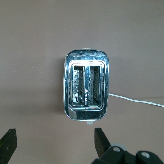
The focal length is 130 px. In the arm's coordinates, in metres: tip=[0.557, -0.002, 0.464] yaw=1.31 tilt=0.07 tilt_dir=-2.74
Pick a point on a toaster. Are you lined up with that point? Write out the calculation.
Toaster: at (86, 89)
Where the gripper would land: (64, 94)
Offset right in the image ≈ 0.076 m
Offset up in the image ≈ 0.016 m
Image right, in the arm's axes = (cos(yaw), sin(yaw)) = (cos(1.31), sin(1.31)) = (0.258, 0.966)
Image up, in the arm's axes = (-sin(yaw), cos(yaw)) = (-0.966, 0.258)
Move = offset right · image right + offset up · image up = 0.076 · (0.258, 0.966) + 0.016 · (-0.966, 0.258) = (0.004, 0.078) m
Goal = tip + move = (0.557, -0.002) + (0.004, 0.078) = (0.561, 0.076) m
Length of the move = √(0.004² + 0.078²) = 0.078 m
Lined up (within 0.02 m)? 0.078 ≥ 0.02, so no
